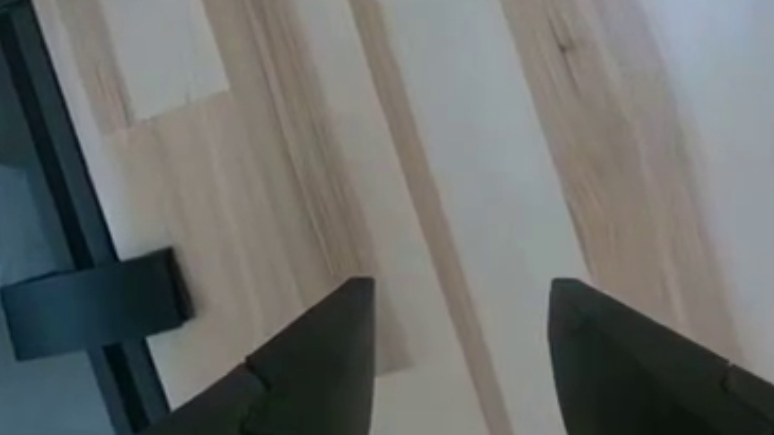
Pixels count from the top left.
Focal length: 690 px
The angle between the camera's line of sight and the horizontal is 80°.
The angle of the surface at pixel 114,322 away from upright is 85°.
